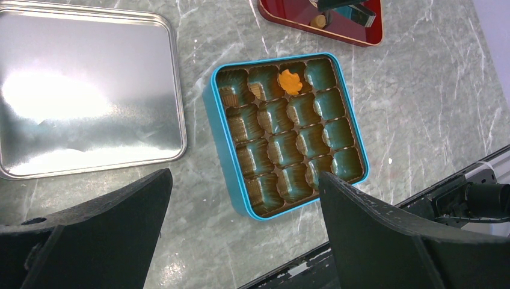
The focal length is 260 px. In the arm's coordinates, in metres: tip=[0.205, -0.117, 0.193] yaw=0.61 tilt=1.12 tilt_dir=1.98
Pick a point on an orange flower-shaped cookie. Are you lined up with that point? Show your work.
Orange flower-shaped cookie: at (291, 84)
Going straight down, the gripper lands at: (191, 186)
Gap right in the picture ≈ 0.120 m
Gap up in the picture ≈ 0.138 m
Picture right, in the arm's axes = (cos(yaw), sin(yaw)) = (cos(0.61), sin(0.61)) = (0.820, 0.573)
Picture up, in the arm's axes = (-sin(yaw), cos(yaw)) = (-0.573, 0.820)
Move = gap right × picture right + gap up × picture up = 0.120 × (0.820, 0.573) + 0.138 × (-0.573, 0.820) = (0.019, 0.182) m
Target = tip + move = (0.205, -0.117) + (0.019, 0.182) = (0.224, 0.065) m
Distance to move = √(0.019² + 0.182²) = 0.183 m
Lined up (within 0.02 m)? 0.183 ≥ 0.02, so no
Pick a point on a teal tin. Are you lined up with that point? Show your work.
Teal tin: at (310, 141)
Going straight down, the gripper lands at: (191, 186)
Gap right in the picture ≈ 0.155 m
Gap up in the picture ≈ 0.064 m
Picture right, in the arm's axes = (cos(yaw), sin(yaw)) = (cos(0.61), sin(0.61)) = (0.820, 0.573)
Picture up, in the arm's axes = (-sin(yaw), cos(yaw)) = (-0.573, 0.820)
Move = gap right × picture right + gap up × picture up = 0.155 × (0.820, 0.573) + 0.064 × (-0.573, 0.820) = (0.090, 0.141) m
Target = tip + move = (0.205, -0.117) + (0.090, 0.141) = (0.295, 0.024) m
Distance to move = √(0.090² + 0.141²) = 0.167 m
Lined up (within 0.02 m)? 0.167 ≥ 0.02, so no
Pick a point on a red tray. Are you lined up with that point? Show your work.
Red tray: at (293, 13)
Going straight down, the gripper lands at: (191, 186)
Gap right in the picture ≈ 0.141 m
Gap up in the picture ≈ 0.273 m
Picture right, in the arm's axes = (cos(yaw), sin(yaw)) = (cos(0.61), sin(0.61)) = (0.820, 0.573)
Picture up, in the arm's axes = (-sin(yaw), cos(yaw)) = (-0.573, 0.820)
Move = gap right × picture right + gap up × picture up = 0.141 × (0.820, 0.573) + 0.273 × (-0.573, 0.820) = (-0.041, 0.305) m
Target = tip + move = (0.205, -0.117) + (-0.041, 0.305) = (0.164, 0.188) m
Distance to move = √((-0.041)² + 0.305²) = 0.308 m
Lined up (within 0.02 m)? 0.308 ≥ 0.02, so no
